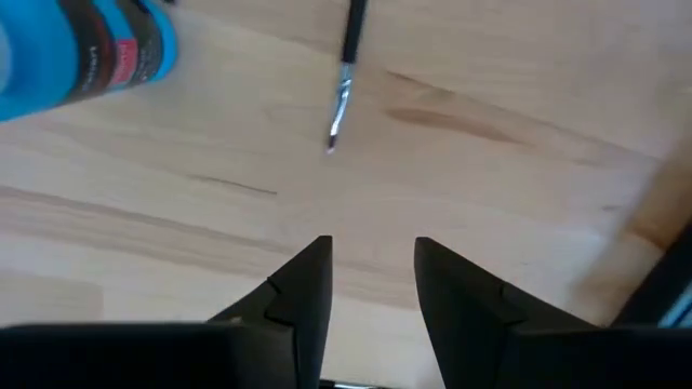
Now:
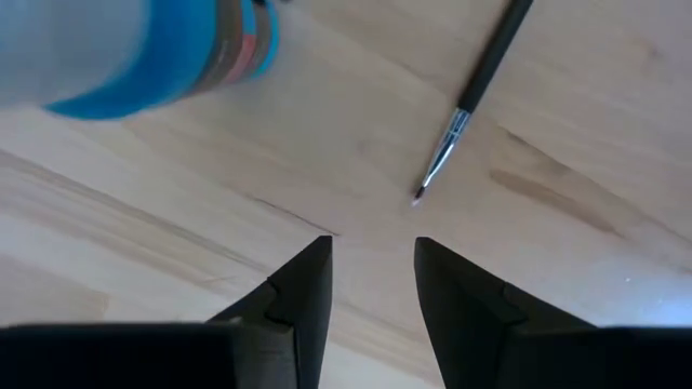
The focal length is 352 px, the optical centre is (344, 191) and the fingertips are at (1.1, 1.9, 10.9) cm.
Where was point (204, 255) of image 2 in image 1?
[171, 235]
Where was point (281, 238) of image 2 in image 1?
[232, 206]
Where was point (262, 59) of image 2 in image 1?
[160, 59]
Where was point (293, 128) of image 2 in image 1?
[210, 110]
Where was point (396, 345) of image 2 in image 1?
[360, 280]
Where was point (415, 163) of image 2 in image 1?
[321, 117]
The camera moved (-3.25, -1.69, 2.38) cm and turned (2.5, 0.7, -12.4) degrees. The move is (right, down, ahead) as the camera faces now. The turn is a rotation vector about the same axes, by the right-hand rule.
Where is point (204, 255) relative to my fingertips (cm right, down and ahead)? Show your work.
In image 1: (171, 235)
Lens distortion: small
With the camera's turn undone = (171, 235) rotated by (-2.5, -0.7, 12.4) degrees = (158, 212)
Parallax in x = 158 - 204 = -46 px
Pixels from centre = 158 - 344 = -186 px
Depth = (focal length × move right - pixels from centre × move ahead) / parallax = (352 × (-3.25) - (-186) × 2.38) / (-46) = (-1144 - (-442.68)) / (-46) = -701.32 / (-46) = 15.2 cm
Right of the camera = (x - centre x) × depth / focal length = (204 - 344) × 15.2 / 352 = -6.0 cm
Down from the camera = (y - centre y) × depth / focal length = (255 - 191) × 15.2 / 352 = 2.8 cm
Offset = (right, down, depth) - fingertips = (-6.0, 2.8, 15.2) - (1.1, 1.9, 10.9) = (-7.1, 0.9, 4.3) cm
Between the fingers? no
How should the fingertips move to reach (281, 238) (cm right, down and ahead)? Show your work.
In image 1: (232, 206)
Lens distortion: small
With the camera's turn undone = (232, 206) rotated by (-2.5, -0.7, 12.4) degrees = (225, 196)
Parallax in x = 225 - 281 = -56 px
Pixels from centre = 225 - 344 = -119 px
Depth = (focal length × move right - pixels from centre × move ahead) / parallax = (352 × (-3.25) - (-119) × 2.38) / (-56) = (-1144 - (-283.22)) / (-56) = -860.78 / (-56) = 15.4 cm
Right of the camera = (x - centre x) × depth / focal length = (281 - 344) × 15.4 / 352 = -2.8 cm
Down from the camera = (y - centre y) × depth / focal length = (238 - 191) × 15.4 / 352 = 2.1 cm
Offset = (right, down, depth) - fingertips = (-2.8, 2.1, 15.4) - (1.1, 1.9, 10.9) = (-3.9, 0.2, 4.5) cm
Between the fingers? no
